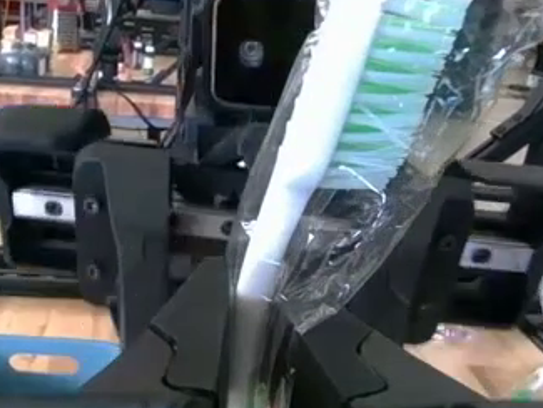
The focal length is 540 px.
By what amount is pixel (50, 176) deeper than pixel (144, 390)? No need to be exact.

Approx. 0.12m

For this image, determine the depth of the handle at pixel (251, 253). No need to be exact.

Approx. 0.08m

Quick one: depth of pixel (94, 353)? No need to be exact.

Approx. 0.36m

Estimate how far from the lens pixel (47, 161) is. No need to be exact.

Approx. 0.17m

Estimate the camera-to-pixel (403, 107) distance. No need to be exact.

Approx. 0.08m

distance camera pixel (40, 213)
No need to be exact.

Approx. 0.18m

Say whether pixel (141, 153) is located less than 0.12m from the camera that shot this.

No

